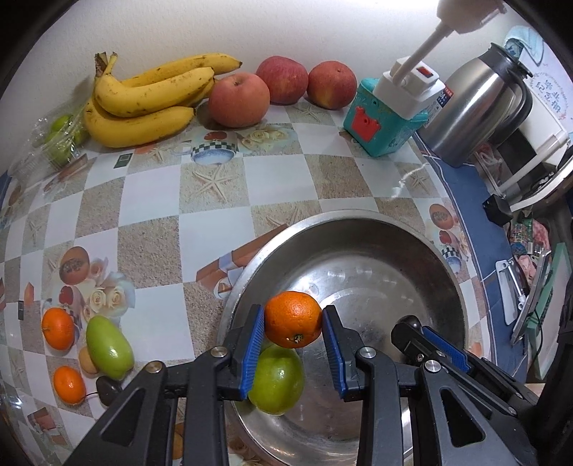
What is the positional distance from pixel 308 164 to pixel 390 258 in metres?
0.127

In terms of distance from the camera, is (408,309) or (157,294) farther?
(408,309)

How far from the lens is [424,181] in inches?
10.19

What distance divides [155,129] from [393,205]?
0.282 m

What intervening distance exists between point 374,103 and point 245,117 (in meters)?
0.145

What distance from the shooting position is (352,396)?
6.5 centimetres

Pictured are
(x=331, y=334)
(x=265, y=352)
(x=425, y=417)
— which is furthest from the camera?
(x=265, y=352)

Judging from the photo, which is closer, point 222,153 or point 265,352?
point 265,352

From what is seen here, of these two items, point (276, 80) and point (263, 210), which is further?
point (276, 80)

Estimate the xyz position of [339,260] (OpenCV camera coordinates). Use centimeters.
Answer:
(4.3, 0.7, 18.9)

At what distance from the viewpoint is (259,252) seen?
0.148 m

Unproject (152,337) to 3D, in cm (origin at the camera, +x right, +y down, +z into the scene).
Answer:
(-11.0, 6.7, 14.1)

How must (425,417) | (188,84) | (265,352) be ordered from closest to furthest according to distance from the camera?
(425,417)
(265,352)
(188,84)

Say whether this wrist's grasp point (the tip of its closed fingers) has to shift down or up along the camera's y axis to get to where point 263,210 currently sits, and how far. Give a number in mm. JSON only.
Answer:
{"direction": "up", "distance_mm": 72}

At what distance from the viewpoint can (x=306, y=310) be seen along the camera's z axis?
11.7cm

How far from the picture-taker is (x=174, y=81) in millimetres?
158

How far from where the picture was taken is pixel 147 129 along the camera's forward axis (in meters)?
0.177

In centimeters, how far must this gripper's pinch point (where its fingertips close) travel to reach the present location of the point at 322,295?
5.6

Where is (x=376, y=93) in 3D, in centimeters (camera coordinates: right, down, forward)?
(8.7, -16.2, 16.8)

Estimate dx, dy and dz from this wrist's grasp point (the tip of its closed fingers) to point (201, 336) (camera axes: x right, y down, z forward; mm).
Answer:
(-68, 30, 20)

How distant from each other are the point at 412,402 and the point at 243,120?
0.269 metres

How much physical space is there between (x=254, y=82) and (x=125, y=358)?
0.279 meters

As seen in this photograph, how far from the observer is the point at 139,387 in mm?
52

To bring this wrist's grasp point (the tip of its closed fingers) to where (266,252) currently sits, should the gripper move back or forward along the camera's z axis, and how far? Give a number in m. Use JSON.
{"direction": "forward", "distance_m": 0.018}

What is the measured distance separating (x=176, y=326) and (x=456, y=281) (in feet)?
0.853

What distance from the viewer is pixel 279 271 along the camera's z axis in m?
0.163

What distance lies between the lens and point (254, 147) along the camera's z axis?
216 mm
